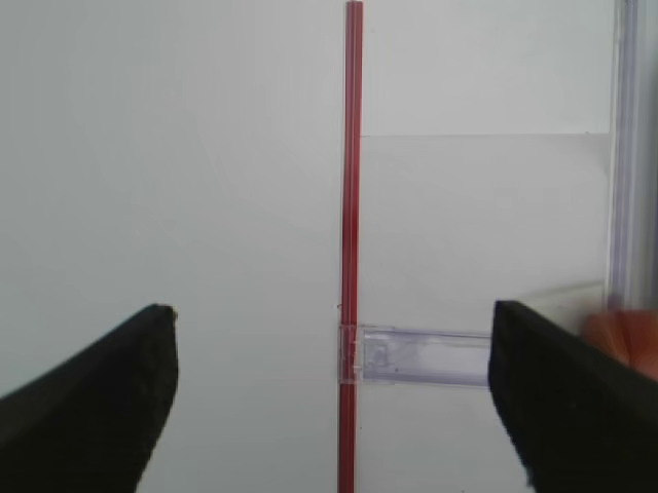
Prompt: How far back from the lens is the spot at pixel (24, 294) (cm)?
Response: Around 37.3 cm.

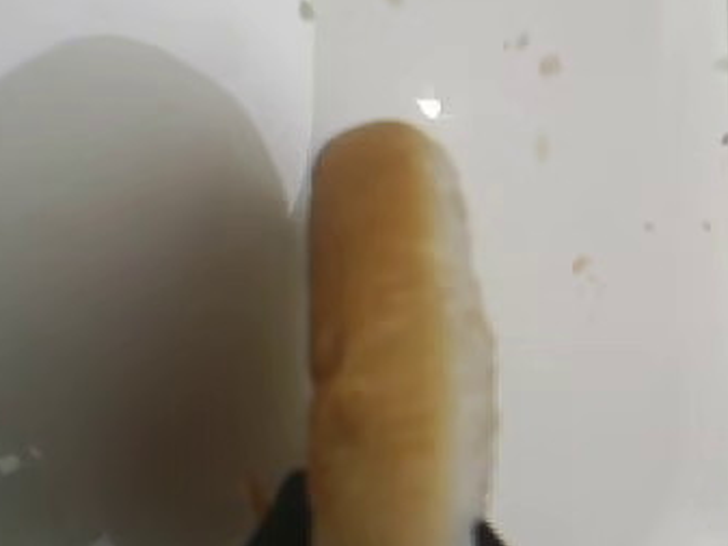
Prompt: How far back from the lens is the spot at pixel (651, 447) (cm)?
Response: Around 22.1 cm.

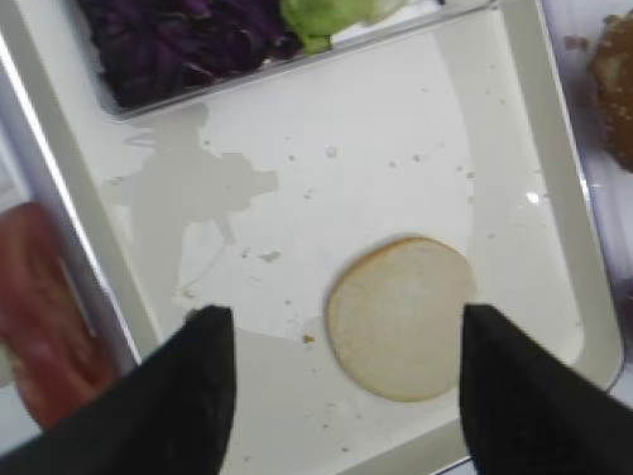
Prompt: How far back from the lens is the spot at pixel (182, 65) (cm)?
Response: Around 27.9 cm.

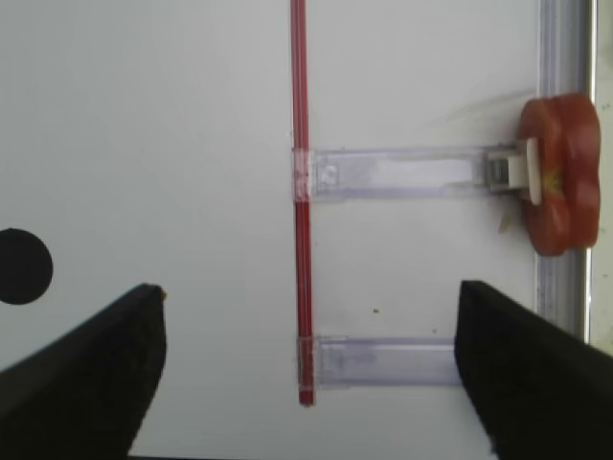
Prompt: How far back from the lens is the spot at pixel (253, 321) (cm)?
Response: Around 34.8 cm.

